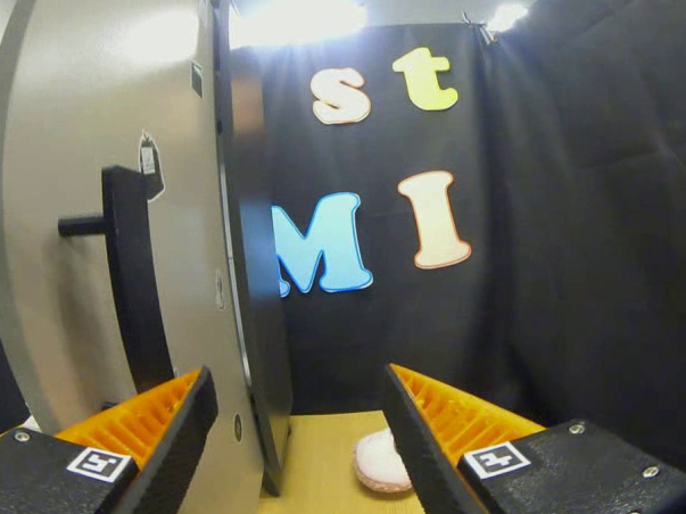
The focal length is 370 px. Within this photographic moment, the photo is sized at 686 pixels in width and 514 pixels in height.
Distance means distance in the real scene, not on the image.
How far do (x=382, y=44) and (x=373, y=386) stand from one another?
122.9 cm

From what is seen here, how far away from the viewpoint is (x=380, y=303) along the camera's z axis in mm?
938

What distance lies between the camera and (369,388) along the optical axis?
913 millimetres

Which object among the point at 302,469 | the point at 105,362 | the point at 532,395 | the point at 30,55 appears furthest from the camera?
the point at 532,395

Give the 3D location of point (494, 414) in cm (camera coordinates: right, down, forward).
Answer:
(5.3, 6.2, 10.5)

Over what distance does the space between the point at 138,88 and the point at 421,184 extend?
0.871m

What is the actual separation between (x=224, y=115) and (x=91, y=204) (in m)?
0.291

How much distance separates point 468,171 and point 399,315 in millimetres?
498

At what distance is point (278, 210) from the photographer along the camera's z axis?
0.970 m

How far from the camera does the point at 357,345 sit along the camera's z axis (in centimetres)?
92.3

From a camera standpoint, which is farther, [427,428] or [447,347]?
[447,347]

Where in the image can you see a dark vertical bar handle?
(132,270)

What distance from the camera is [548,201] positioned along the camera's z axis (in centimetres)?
83.3

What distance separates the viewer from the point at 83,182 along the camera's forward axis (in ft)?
0.480

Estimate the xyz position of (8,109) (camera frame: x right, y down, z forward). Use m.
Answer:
(-0.132, -0.061, 0.085)

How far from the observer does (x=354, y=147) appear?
1010 mm

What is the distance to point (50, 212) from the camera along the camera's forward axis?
12.1 cm

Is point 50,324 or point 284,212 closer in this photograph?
point 50,324
